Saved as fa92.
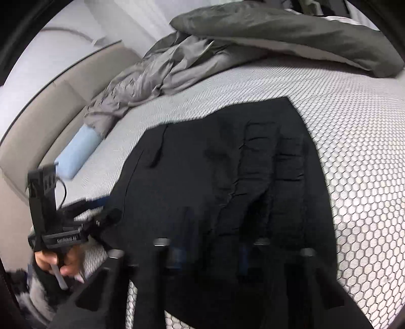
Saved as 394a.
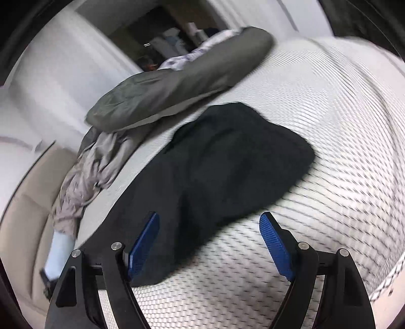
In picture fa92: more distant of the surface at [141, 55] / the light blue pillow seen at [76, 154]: surface at [141, 55]
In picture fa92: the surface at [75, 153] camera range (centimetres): 64.7
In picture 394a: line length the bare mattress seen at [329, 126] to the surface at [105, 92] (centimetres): 212.3
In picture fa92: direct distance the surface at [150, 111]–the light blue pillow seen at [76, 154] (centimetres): 52.4
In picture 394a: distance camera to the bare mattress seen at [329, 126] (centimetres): 16.8
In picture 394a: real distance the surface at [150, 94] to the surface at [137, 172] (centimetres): 29.4
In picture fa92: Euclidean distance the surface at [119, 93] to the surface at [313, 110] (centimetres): 97.5
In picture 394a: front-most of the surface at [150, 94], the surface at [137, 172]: surface at [150, 94]
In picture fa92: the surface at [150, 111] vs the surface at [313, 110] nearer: surface at [313, 110]
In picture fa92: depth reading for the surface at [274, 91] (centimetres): 30.2
